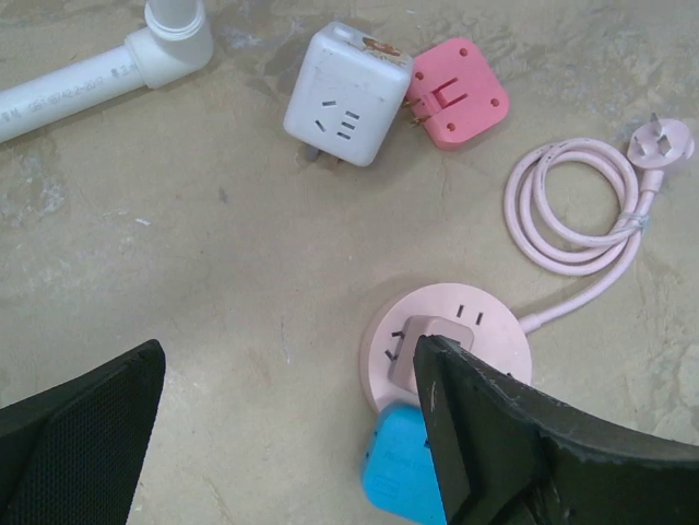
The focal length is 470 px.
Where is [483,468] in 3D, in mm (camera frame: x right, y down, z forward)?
(29, 44, 102)

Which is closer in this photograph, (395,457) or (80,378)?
(80,378)

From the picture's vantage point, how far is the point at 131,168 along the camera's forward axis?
0.950 ft

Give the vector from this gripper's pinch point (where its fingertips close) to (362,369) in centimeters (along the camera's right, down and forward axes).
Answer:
(2.4, 4.0, 14.3)

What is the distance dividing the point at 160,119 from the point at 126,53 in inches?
1.69

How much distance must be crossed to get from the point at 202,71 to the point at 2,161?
13.7cm

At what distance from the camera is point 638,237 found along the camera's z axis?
0.330 m

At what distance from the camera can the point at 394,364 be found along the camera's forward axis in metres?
0.266

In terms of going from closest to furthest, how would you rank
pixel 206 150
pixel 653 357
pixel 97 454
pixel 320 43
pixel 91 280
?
pixel 97 454, pixel 320 43, pixel 91 280, pixel 206 150, pixel 653 357

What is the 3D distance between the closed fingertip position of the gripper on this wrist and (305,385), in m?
0.154

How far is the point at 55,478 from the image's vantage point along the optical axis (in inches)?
3.13

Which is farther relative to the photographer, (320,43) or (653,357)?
(653,357)

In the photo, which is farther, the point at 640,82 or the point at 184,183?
the point at 640,82

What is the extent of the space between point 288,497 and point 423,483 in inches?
3.42

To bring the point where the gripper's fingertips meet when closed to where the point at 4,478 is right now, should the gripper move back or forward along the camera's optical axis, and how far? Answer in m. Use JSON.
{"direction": "back", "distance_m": 0.081}

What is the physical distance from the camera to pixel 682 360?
0.334 metres

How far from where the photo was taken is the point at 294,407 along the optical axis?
28.9 centimetres

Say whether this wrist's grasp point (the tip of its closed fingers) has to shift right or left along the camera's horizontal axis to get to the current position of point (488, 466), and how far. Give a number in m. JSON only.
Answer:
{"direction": "right", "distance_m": 0.046}

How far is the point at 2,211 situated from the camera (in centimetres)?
27.4

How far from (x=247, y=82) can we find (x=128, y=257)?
13.8 cm

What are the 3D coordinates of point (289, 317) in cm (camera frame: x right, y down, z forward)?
(-3.8, 3.5, 29.5)

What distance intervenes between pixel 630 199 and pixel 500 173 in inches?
3.53

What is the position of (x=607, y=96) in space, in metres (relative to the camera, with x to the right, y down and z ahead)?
(0.186, -0.119, 0.348)

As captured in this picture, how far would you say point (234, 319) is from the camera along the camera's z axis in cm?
28.9

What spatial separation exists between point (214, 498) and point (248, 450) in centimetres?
3.4

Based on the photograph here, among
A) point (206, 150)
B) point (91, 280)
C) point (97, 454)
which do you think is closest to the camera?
point (97, 454)

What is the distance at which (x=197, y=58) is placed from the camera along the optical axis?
280 millimetres
